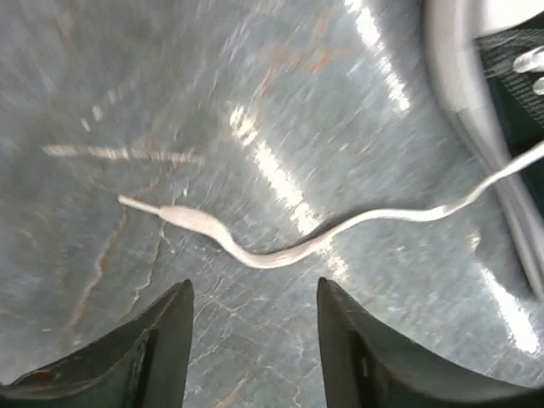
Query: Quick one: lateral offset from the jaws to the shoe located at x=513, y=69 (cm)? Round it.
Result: Just about 13 centimetres right.
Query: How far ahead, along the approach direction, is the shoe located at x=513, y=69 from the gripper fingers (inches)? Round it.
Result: 5 inches ahead.
